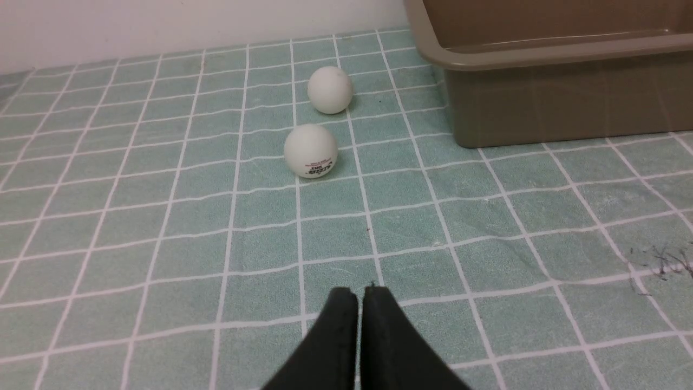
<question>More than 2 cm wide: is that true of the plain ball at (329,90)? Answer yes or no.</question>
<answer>Yes.</answer>
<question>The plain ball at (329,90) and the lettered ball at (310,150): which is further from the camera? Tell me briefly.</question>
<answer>That's the plain ball.</answer>
